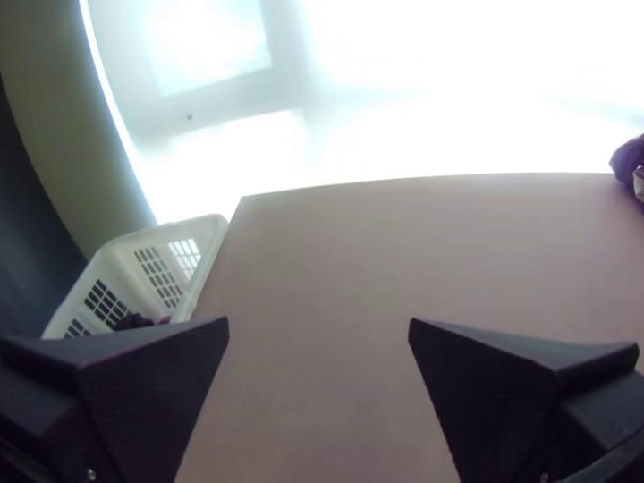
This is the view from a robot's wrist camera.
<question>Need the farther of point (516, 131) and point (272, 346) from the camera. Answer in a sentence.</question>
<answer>Looking at point (516, 131) and point (272, 346), the one further back is point (516, 131).</answer>
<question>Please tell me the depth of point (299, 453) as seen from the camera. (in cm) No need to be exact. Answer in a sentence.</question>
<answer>As far as I can tell, point (299, 453) is 25 cm from the camera.</answer>
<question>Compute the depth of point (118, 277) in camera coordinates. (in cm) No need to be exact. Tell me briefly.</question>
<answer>Point (118, 277) has a depth from the camera of 67 cm.</answer>
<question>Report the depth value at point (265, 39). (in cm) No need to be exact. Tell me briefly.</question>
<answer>Point (265, 39) is at a depth of 59 cm.</answer>
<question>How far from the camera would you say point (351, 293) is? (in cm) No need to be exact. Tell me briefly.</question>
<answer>Point (351, 293) appears at a camera distance of 41 cm.</answer>
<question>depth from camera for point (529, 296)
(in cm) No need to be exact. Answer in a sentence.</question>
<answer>From where the picture was taken, point (529, 296) is about 35 cm away.</answer>
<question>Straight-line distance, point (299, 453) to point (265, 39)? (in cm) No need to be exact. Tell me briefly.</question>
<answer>Straight-line distance, point (299, 453) to point (265, 39): 76 cm.</answer>
